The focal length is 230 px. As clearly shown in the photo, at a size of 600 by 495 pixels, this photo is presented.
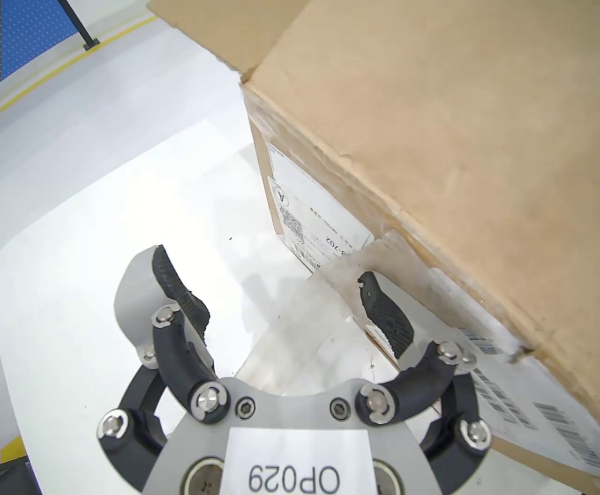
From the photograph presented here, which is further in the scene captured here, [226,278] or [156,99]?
[156,99]

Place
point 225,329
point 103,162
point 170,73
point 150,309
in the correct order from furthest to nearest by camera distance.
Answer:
point 170,73
point 103,162
point 225,329
point 150,309

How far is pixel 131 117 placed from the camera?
49.91 inches

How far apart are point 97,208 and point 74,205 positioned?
0.04 m

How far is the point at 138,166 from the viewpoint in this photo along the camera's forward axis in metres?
0.29

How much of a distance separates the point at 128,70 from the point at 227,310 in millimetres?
2102

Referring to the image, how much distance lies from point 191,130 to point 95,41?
253.5 cm

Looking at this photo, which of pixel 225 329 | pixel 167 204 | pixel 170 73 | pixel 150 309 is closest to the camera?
pixel 150 309

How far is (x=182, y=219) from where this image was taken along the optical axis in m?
0.26

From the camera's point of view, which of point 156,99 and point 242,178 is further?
point 156,99

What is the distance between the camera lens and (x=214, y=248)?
0.25m

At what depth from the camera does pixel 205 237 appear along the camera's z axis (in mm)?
254

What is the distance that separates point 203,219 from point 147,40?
2.30m

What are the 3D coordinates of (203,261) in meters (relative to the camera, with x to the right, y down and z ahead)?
(-0.095, 0.010, 0.244)

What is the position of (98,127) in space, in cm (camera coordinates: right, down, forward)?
(-114.6, -74.7, 125.4)

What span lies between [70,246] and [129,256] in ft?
0.28

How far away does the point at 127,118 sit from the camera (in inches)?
49.86

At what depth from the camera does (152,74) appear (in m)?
1.41

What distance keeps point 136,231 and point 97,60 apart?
7.598 ft

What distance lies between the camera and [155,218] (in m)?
0.27

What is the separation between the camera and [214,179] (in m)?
0.28

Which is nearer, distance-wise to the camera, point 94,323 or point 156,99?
point 94,323

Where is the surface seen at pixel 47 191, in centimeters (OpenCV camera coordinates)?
(-130.3, -33.1, 110.6)
